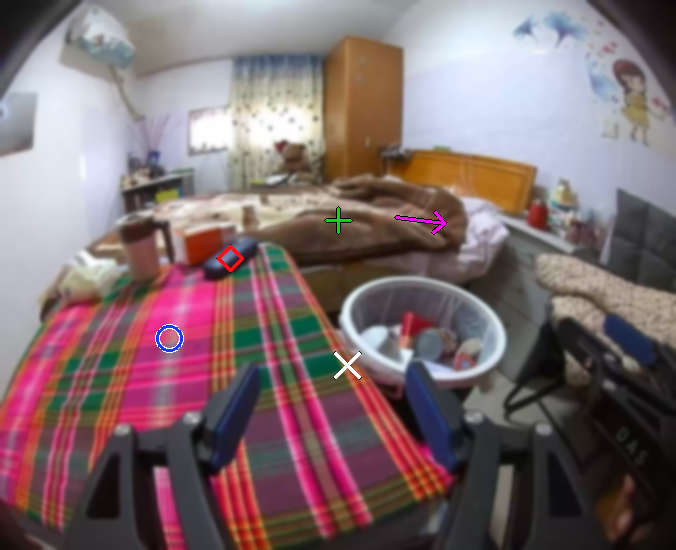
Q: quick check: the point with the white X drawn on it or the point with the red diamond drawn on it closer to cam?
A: The point with the white X drawn on it
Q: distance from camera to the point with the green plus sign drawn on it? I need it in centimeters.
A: 83.9cm
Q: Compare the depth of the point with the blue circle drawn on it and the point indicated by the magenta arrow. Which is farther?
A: The point indicated by the magenta arrow
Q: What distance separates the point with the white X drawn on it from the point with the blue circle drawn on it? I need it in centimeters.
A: 23.4cm
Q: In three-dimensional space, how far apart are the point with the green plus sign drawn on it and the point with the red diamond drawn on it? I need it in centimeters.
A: 46.6cm
